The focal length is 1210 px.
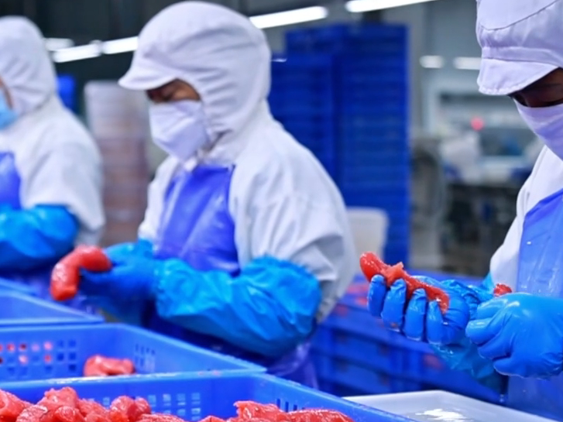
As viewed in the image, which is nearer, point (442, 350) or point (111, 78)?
point (442, 350)

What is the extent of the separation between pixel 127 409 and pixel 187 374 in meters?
0.24

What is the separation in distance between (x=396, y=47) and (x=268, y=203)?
5.34m

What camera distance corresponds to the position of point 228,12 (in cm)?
357

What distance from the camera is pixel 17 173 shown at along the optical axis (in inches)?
194

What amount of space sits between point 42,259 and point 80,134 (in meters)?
0.57

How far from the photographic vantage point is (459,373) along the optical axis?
405cm

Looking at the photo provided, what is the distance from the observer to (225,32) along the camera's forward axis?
3546mm

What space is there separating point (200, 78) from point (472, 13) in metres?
18.6

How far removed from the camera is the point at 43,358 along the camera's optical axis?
9.42 feet

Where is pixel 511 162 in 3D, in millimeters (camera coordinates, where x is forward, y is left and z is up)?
(18758, -3366, 709)

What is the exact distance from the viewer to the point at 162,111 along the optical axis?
140 inches

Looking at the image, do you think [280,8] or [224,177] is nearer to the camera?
[224,177]

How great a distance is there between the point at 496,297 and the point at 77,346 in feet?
3.90

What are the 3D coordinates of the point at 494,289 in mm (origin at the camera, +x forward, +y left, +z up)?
(2344, -393, -149)

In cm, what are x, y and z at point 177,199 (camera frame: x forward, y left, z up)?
(367, 31, 4)

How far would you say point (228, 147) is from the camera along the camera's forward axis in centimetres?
354

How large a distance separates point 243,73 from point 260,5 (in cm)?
1456

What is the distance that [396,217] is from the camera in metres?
8.77

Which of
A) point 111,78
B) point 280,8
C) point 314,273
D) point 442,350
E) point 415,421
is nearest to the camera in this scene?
point 415,421

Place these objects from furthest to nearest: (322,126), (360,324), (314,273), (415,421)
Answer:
(322,126), (360,324), (314,273), (415,421)

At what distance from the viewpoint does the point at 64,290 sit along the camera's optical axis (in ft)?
10.7

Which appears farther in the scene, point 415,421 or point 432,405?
point 432,405
